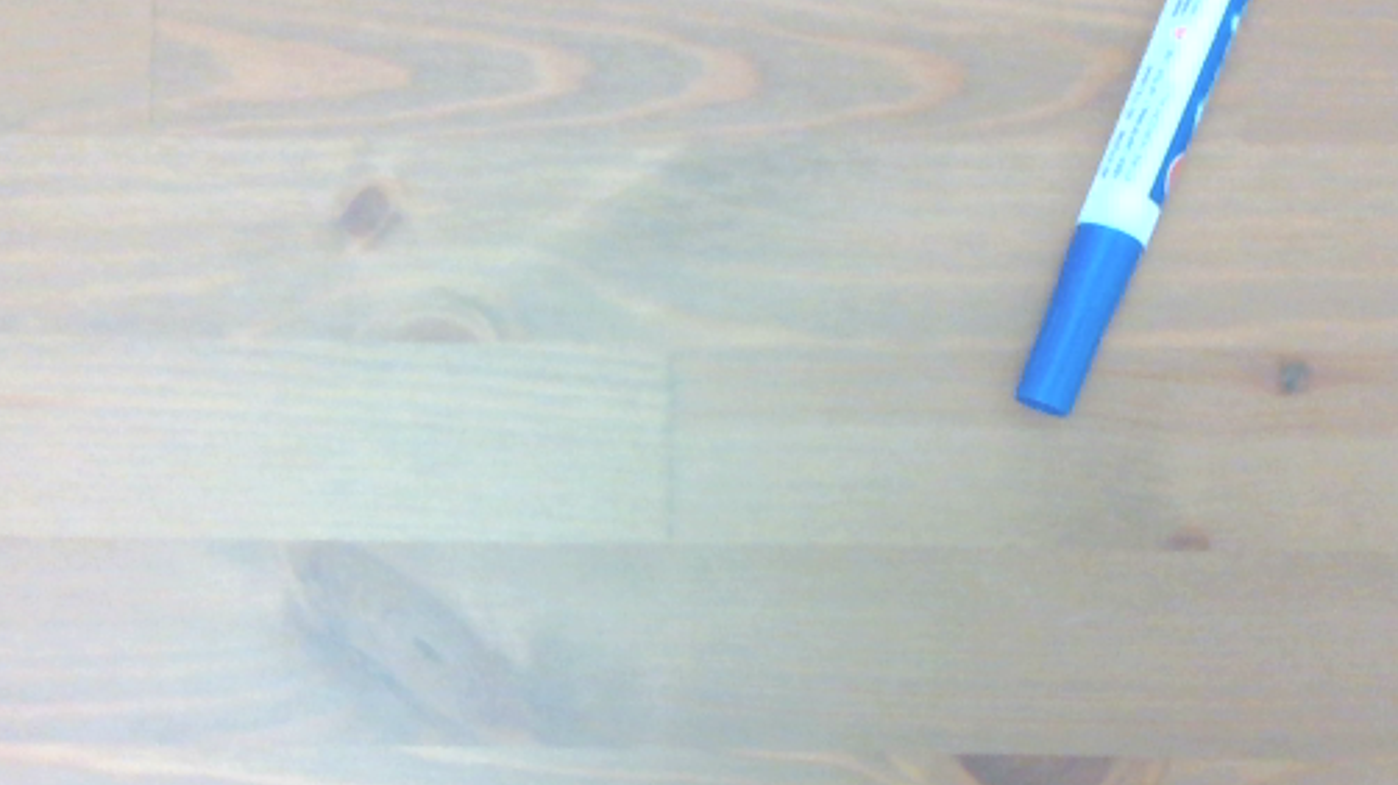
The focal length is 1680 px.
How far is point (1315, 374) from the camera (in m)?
0.375
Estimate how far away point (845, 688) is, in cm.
37.3
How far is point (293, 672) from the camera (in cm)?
37.7
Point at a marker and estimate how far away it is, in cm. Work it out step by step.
Location: (1157, 135)
Edges: (1123, 109), (1193, 137)
Size in the image = √((1193 - 1123)² + (137 - 109)²) = 75 px
True size ≈ 1.6 cm
Depth = focal length × true size / size in the image = 1680 × 1.6 / 75 = 35.8 cm
